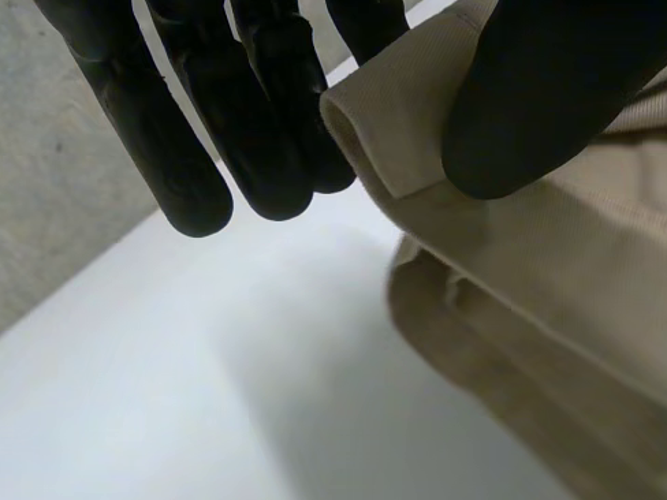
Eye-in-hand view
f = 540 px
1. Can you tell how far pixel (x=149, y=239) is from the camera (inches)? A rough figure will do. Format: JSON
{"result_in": 19}
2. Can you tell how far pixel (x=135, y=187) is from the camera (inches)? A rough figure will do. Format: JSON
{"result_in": 20}
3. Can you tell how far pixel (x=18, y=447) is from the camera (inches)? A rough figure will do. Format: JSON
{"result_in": 13}
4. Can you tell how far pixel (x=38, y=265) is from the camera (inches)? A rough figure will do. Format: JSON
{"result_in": 20}
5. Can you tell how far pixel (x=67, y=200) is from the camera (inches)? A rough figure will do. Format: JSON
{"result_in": 19}
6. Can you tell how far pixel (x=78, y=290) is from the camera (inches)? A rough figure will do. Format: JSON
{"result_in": 19}
